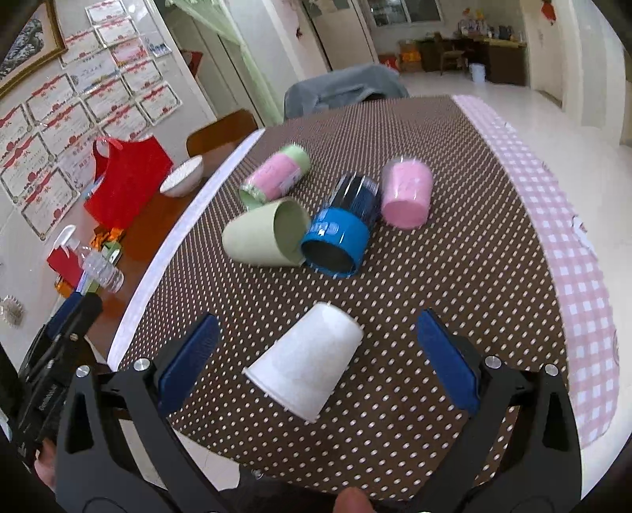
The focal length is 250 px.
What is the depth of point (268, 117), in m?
2.183
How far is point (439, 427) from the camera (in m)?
0.137
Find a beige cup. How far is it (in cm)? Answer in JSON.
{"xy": [266, 236], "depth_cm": 25.4}
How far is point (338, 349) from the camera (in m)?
0.175
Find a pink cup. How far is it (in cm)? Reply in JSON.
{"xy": [407, 178], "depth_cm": 25.8}
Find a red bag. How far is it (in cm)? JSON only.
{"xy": [134, 170], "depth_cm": 73.6}
